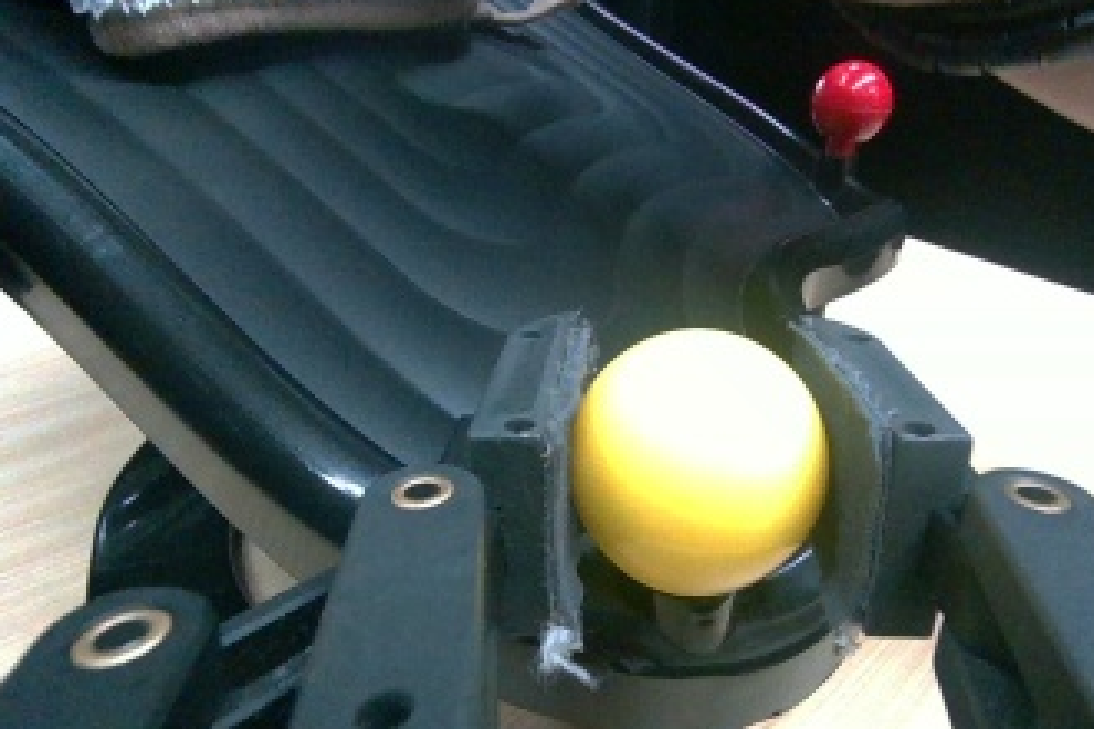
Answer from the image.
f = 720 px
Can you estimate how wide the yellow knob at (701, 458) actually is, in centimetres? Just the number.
3.2
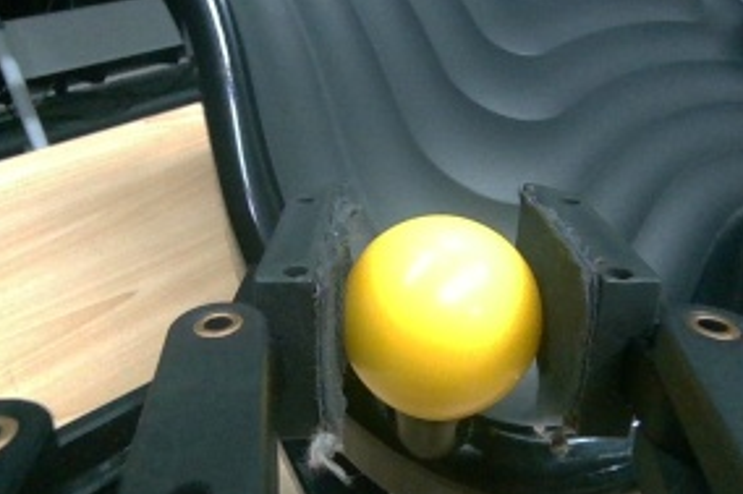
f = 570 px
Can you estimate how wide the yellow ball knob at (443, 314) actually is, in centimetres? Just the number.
3.2
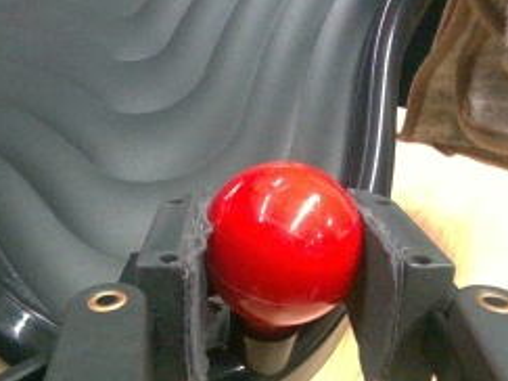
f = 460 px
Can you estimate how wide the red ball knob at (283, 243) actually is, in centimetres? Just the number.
3.1
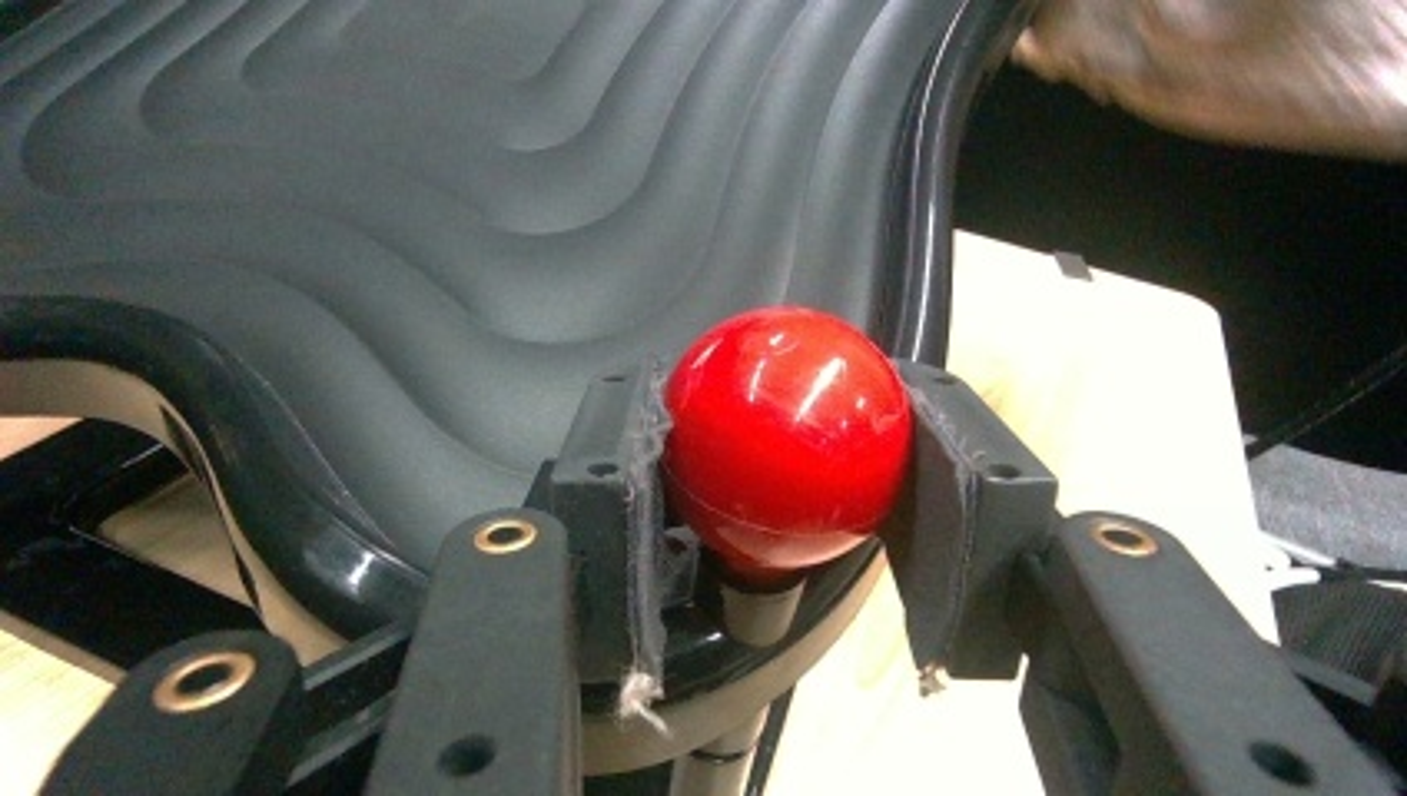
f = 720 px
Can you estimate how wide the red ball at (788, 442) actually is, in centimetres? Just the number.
3.1
